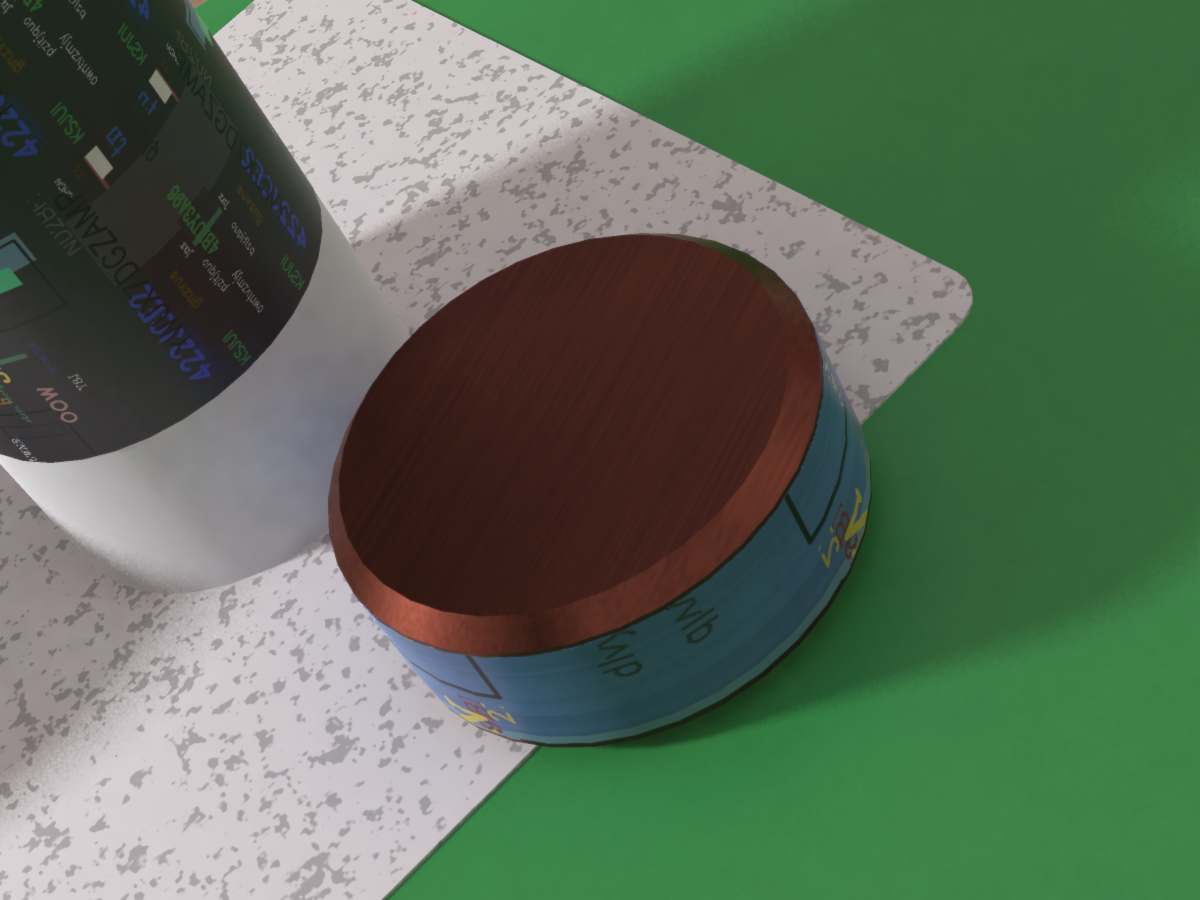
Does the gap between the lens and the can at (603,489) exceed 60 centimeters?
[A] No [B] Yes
A
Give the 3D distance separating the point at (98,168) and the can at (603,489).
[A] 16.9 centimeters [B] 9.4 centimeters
B
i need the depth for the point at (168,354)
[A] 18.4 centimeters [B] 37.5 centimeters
B
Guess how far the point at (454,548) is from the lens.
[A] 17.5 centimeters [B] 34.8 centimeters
B
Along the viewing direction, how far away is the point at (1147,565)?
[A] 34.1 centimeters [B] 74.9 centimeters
A
